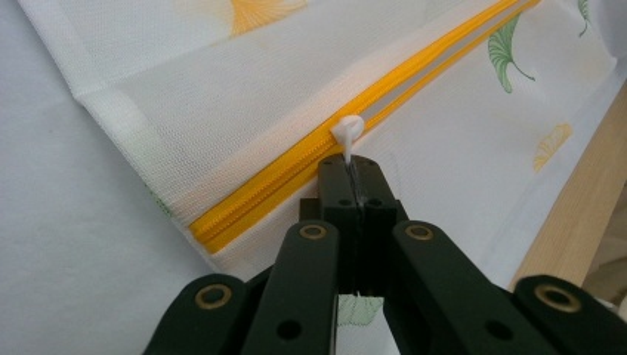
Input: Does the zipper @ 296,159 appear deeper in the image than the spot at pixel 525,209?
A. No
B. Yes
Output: A. No
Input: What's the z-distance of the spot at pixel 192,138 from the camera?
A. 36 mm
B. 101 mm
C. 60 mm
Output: B. 101 mm
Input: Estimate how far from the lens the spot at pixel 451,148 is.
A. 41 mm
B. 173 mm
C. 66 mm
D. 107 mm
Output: B. 173 mm
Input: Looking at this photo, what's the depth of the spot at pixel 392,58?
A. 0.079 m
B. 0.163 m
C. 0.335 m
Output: B. 0.163 m
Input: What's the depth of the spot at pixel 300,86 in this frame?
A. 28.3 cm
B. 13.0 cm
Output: B. 13.0 cm
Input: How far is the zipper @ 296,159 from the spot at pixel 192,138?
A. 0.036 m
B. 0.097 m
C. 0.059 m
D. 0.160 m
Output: A. 0.036 m
